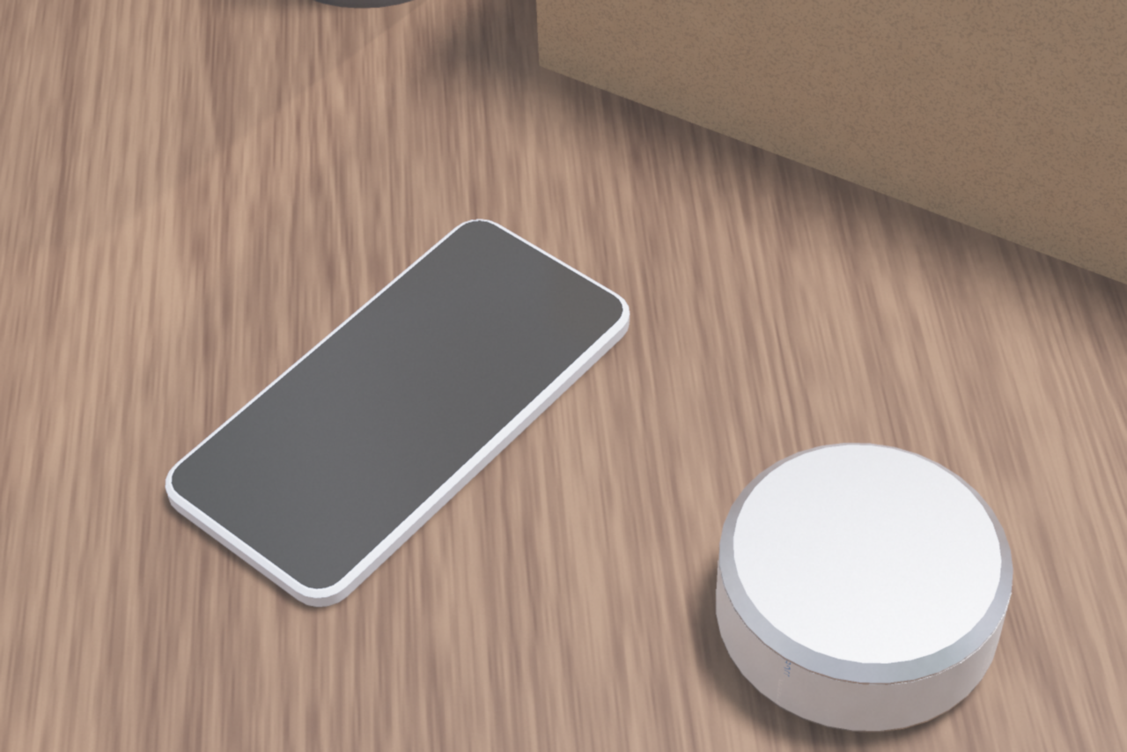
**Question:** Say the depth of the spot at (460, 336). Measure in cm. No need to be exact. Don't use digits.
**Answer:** sixty-seven centimetres

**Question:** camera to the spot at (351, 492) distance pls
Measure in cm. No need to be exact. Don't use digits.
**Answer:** sixty-three centimetres

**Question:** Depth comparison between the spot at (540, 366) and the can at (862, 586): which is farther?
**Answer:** the spot at (540, 366)

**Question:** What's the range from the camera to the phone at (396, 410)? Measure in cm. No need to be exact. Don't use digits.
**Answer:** sixty-five centimetres

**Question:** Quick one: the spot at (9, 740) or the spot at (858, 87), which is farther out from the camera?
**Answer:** the spot at (858, 87)

